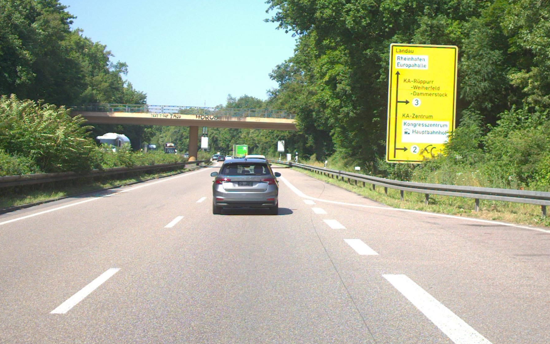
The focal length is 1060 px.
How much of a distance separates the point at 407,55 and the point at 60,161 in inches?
704

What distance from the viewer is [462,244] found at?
18.5 meters

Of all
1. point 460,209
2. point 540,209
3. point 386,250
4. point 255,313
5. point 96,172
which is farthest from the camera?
point 96,172

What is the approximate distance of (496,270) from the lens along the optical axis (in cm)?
1430

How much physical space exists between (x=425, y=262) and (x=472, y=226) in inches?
306

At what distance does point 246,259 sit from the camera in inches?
606

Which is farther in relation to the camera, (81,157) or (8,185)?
(81,157)

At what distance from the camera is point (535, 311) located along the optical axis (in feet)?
34.8

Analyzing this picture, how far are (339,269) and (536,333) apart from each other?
17.1 feet

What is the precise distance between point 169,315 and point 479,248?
899 centimetres

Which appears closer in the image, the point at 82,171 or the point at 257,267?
the point at 257,267

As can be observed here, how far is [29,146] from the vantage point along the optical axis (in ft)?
115

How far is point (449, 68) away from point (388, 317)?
38.1m

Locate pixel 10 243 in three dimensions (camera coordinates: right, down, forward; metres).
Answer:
(-4.43, 1.18, 17.71)

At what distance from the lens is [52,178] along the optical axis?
34733mm

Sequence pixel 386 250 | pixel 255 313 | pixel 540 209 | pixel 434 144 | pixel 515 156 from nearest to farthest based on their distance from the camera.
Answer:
1. pixel 255 313
2. pixel 386 250
3. pixel 540 209
4. pixel 515 156
5. pixel 434 144

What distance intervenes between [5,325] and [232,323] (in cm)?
203

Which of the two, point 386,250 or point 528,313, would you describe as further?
point 386,250

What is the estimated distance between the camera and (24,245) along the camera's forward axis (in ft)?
56.3

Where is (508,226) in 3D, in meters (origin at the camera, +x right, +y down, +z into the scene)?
(5.11, 1.19, 23.09)

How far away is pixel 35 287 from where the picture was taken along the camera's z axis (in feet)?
39.5

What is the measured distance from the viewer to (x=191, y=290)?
11.9 metres

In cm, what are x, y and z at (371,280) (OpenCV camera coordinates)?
(119, 133, 1303)
